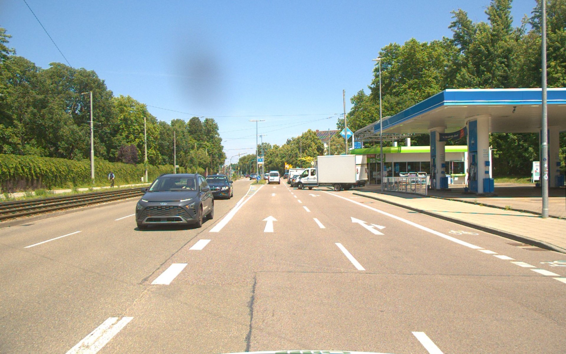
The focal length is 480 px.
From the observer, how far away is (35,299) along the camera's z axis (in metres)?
5.76

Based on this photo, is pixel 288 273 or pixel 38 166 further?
pixel 38 166

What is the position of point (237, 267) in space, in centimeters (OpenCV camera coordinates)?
(-82, 144, 775)

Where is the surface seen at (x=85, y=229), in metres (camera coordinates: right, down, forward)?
(-5.73, 1.50, 13.49)

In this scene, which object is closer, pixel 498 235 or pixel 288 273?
pixel 288 273

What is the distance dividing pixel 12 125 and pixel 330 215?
36.4m

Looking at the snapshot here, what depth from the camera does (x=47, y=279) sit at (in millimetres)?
6919

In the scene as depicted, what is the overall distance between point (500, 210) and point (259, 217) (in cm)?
906

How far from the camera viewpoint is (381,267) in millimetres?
7898

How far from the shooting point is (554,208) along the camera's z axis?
733 inches

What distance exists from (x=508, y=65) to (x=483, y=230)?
161 ft

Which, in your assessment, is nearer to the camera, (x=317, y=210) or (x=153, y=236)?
(x=153, y=236)

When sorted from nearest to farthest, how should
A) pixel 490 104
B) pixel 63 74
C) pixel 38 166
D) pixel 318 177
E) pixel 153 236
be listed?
1. pixel 153 236
2. pixel 490 104
3. pixel 38 166
4. pixel 318 177
5. pixel 63 74

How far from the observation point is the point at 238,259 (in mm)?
8439

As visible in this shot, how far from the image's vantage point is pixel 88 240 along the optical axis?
36.3 ft

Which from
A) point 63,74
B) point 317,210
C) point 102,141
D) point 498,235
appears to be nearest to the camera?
point 498,235

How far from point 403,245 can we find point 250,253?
11.6ft

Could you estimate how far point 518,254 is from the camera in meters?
9.53

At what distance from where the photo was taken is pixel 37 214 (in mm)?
19849

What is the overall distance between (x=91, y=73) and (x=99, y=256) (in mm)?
67546

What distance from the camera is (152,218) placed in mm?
12839

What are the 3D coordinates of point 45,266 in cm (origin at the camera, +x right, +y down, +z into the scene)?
(-403, 147, 793)

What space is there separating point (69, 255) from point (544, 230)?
11.5m
